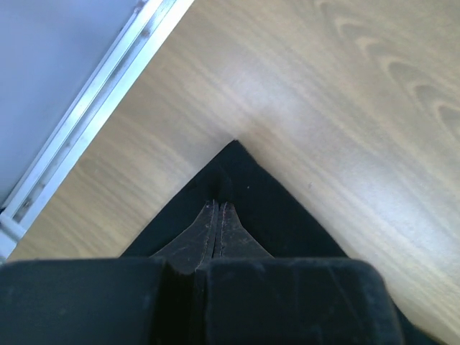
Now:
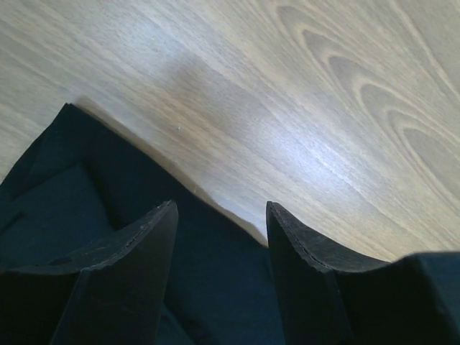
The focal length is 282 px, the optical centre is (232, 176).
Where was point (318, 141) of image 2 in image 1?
[447, 211]
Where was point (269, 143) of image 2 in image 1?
[395, 207]
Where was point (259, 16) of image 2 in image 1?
[396, 94]
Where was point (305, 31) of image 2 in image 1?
[441, 107]
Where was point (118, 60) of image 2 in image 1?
[269, 125]
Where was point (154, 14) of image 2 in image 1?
[305, 91]
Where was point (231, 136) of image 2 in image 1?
[357, 197]
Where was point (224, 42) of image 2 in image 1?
[362, 114]
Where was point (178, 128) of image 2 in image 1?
[310, 184]
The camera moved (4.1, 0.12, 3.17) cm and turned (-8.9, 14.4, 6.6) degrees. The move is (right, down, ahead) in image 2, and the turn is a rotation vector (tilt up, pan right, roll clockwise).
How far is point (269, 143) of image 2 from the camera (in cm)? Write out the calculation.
In image 1: (395, 207)
Lens distortion: small
Corrected for the turn = (395, 207) rotated by (8.9, -14.4, -6.6) degrees = (311, 149)
Disparity in x = 311 − 269 = 42 px
Pixels from centre = 311 − 232 = 79 px
Depth = (focal length × move right − pixels from centre × move ahead) / disparity = (282 × 4.1 − 79 × 3.17) / 42 = (1156.2 − 250.43) / 42 = 905.77 / 42 = 21.6 cm
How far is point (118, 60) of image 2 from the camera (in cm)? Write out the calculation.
In image 1: (269, 125)
Lens distortion: small
Corrected for the turn = (269, 125) rotated by (8.9, -14.4, -6.6) degrees = (189, 78)
Disparity in x = 189 − 118 = 71 px
Pixels from centre = 189 − 232 = -43 px
Depth = (focal length × move right − pixels from centre × move ahead) / disparity = (282 × 4.1 − (-43) × 3.17) / 71 = (1156.2 − (-136.31)) / 71 = 1292.51 / 71 = 18.2 cm
